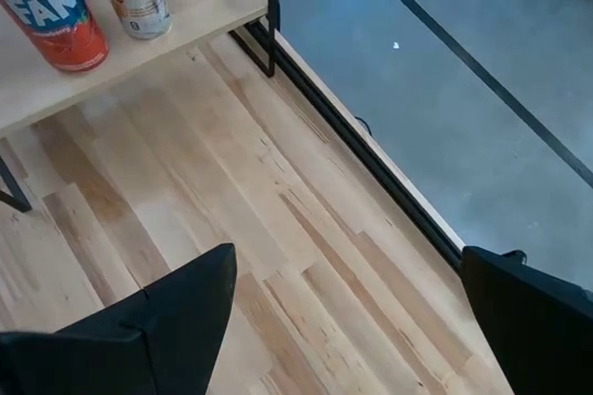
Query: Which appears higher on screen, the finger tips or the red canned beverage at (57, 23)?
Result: In the picture, the red canned beverage at (57, 23) appears higher than the finger tips.
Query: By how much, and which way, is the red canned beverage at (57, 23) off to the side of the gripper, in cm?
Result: About 26.1cm to the left, I think.
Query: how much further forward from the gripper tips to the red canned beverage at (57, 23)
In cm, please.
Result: Something like 26.8cm.
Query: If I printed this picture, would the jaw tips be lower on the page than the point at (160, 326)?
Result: No.
